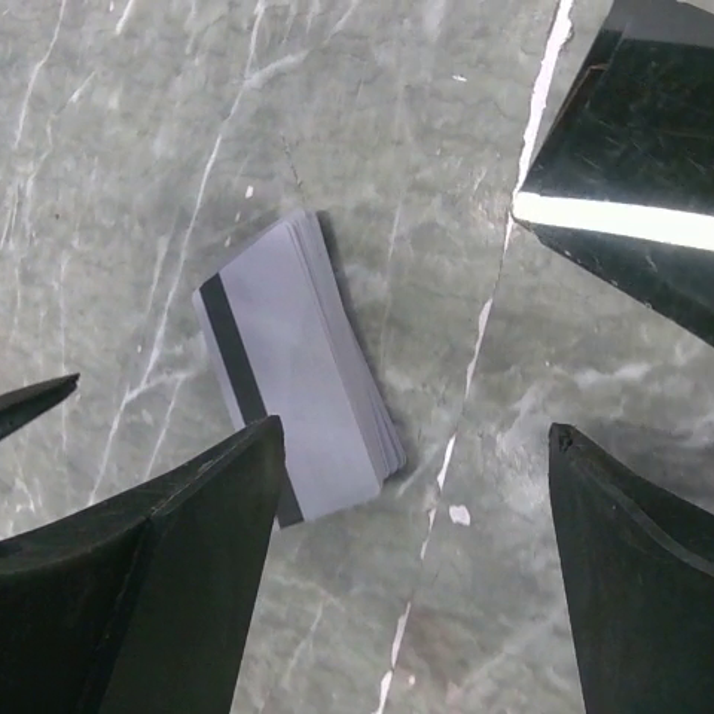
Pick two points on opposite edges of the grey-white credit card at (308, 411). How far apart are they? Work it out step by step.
Physical span ≈ 8.7 cm
Edge pixels: (246, 245), (345, 508)
Span in pixels = √((345 − 246)² + (508 − 245)²) = 281 px
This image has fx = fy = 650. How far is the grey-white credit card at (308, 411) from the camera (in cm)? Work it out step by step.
Distance from the camera = focal length × physical span / span in pixels = 650 × 8.7 / 281 = 20.1 cm
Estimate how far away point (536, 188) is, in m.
0.150
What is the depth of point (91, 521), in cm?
8.7
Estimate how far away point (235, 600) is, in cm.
11.5
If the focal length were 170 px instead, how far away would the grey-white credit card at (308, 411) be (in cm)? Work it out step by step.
Distance from the camera = focal length × physical span / span in pixels = 170 × 8.7 / 281 = 5.3 cm
